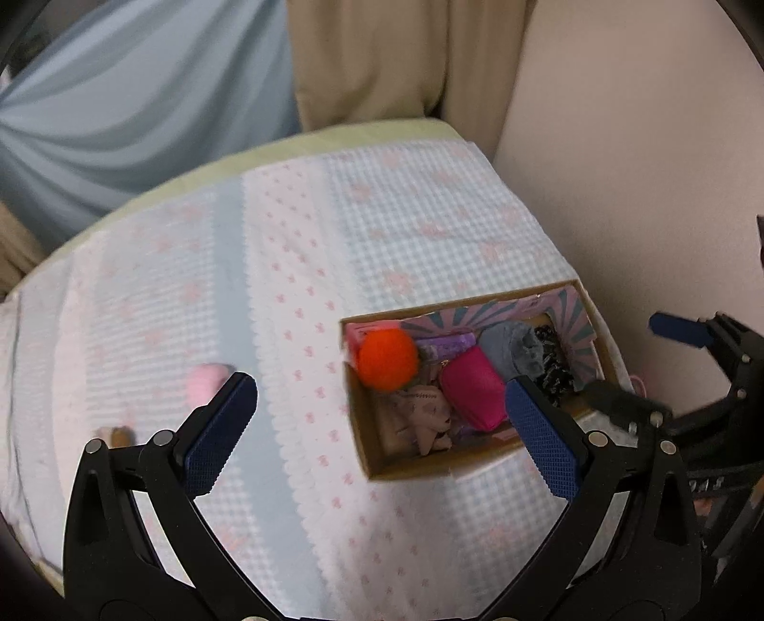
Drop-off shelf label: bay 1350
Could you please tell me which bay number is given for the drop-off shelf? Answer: Bay 1350.
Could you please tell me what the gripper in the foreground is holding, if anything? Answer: Nothing; it's open and empty.
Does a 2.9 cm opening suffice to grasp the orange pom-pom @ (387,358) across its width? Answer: No
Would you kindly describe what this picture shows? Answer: An open gripper is above a bed with a patterned pastel cover, where an open cardboard box holds an assortment of small, colourful items, with curtains behind.
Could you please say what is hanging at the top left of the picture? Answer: A light blue curtain or cloth.
